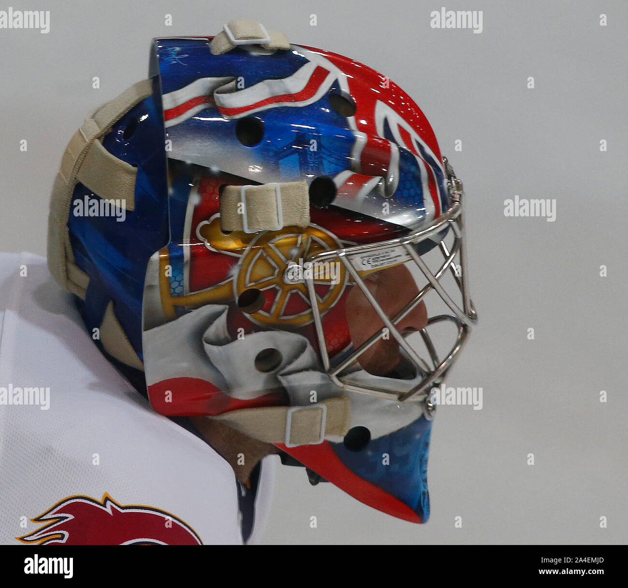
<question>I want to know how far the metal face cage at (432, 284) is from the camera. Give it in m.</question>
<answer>around 0.813 m</answer>
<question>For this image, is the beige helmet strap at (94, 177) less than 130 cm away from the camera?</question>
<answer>yep</answer>
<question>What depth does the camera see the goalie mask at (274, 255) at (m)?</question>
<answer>around 0.773 m</answer>
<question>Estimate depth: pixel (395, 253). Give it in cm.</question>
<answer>around 79.0 cm</answer>
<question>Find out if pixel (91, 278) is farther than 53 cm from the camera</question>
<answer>yep</answer>
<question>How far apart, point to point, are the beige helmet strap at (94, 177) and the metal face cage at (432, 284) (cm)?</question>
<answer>around 22.6 cm</answer>
